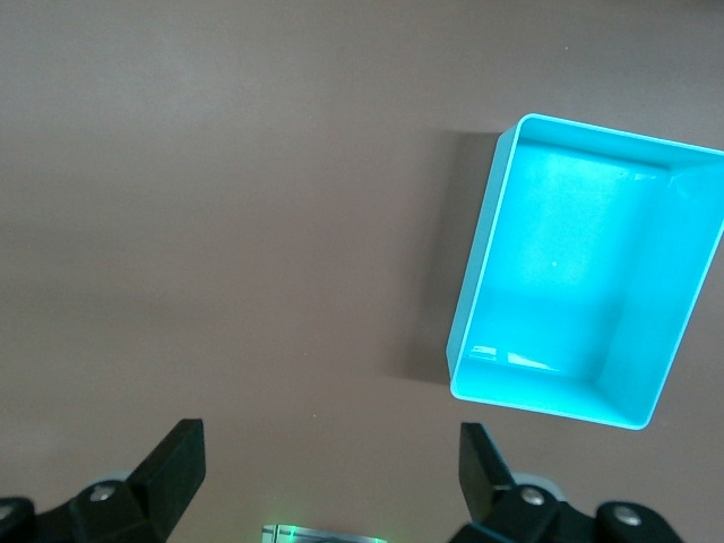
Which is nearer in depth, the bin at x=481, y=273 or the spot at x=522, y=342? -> The bin at x=481, y=273
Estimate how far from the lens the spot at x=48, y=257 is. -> About 58.6 centimetres
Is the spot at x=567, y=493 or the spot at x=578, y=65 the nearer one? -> The spot at x=578, y=65
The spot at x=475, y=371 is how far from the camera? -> About 57.7 centimetres
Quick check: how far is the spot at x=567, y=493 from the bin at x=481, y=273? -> About 41.7 centimetres
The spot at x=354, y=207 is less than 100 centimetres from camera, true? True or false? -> True
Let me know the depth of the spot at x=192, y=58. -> About 52.4 centimetres
